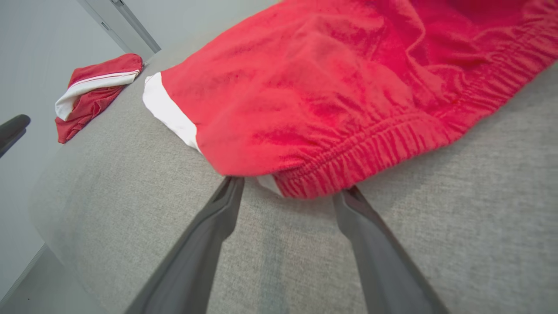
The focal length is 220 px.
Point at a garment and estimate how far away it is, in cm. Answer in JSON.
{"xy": [340, 85], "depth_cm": 9.3}
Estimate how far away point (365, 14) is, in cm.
13.6
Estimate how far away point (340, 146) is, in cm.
8.6
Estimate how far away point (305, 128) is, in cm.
8.9
